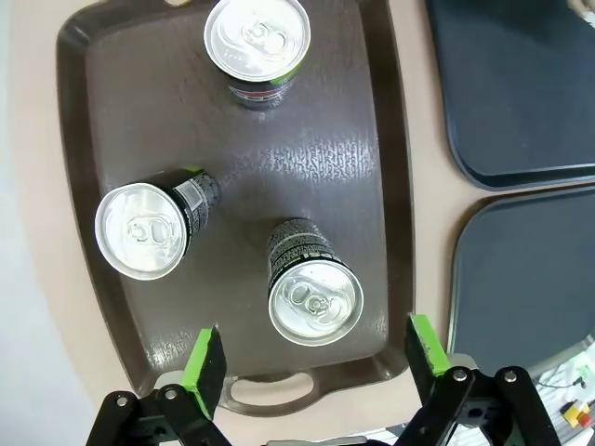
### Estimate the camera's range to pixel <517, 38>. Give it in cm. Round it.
26 cm

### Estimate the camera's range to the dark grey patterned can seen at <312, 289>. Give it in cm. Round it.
18 cm

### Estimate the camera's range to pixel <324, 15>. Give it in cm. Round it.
24 cm

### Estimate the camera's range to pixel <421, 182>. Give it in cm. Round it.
29 cm

